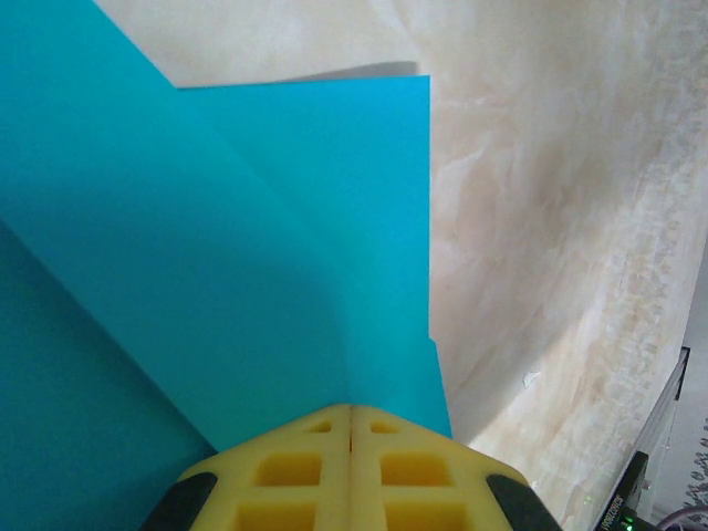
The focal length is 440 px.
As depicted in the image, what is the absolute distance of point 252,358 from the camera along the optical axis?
0.230 ft

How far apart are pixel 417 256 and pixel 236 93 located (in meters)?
0.051

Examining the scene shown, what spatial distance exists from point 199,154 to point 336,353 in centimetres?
4.4

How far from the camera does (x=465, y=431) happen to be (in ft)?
0.462

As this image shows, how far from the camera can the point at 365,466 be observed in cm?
6.7

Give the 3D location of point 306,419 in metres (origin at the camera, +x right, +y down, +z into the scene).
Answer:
(-0.008, 0.029, 0.084)

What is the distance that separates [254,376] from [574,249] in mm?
153

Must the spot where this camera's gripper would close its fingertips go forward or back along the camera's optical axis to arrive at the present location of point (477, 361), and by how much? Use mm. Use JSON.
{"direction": "forward", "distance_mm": 42}

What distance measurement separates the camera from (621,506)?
0.381m

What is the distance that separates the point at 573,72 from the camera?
0.463ft

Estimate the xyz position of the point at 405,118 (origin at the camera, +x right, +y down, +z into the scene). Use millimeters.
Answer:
(11, -29, 83)

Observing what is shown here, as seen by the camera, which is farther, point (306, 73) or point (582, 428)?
point (582, 428)

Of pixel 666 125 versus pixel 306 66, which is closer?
pixel 306 66

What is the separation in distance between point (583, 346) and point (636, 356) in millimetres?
147

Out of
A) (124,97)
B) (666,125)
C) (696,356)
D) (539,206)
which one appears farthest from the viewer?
(696,356)

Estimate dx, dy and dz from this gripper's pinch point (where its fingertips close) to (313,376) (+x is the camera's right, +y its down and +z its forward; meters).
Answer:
(-0.007, -0.014, -0.013)

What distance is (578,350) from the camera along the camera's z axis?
0.211 metres

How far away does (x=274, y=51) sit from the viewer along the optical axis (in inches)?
2.57

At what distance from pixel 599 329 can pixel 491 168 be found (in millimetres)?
161

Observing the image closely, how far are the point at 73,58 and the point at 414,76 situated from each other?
0.188 ft

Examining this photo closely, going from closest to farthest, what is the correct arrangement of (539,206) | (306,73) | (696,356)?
(306,73) → (539,206) → (696,356)

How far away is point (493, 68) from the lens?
10.8 centimetres

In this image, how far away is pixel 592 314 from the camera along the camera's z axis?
21.6 cm

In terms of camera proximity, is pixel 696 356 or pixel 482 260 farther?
pixel 696 356

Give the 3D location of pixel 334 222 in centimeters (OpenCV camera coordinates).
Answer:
(-0.2, -0.8, 7.7)

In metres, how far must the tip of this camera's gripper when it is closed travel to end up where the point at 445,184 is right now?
0.060

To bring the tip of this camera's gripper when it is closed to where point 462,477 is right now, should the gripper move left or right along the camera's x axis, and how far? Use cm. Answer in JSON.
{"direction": "right", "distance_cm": 1.6}
